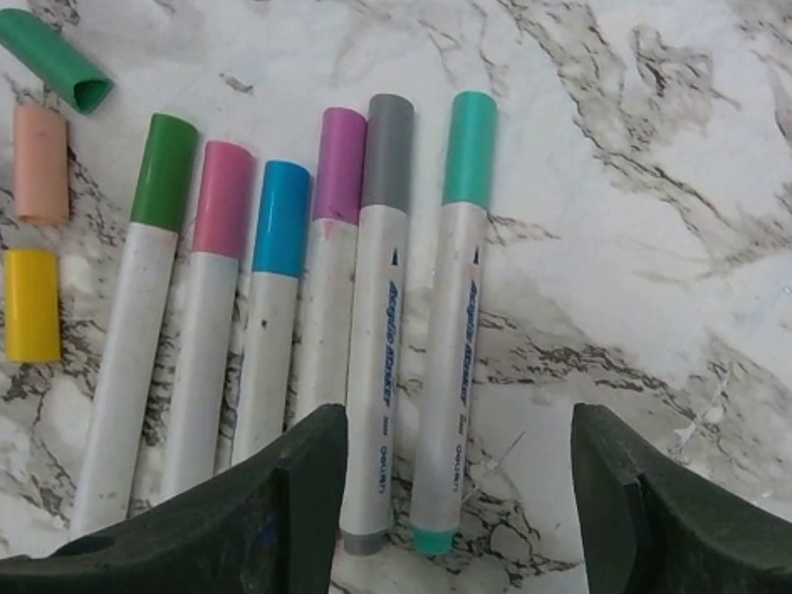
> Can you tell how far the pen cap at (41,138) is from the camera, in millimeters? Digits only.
176
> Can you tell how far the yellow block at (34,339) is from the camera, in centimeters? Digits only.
17.5
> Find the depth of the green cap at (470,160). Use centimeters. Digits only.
17.5
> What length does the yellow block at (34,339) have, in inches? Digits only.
1.2
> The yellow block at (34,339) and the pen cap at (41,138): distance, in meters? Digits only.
0.054
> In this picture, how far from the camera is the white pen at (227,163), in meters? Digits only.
0.175
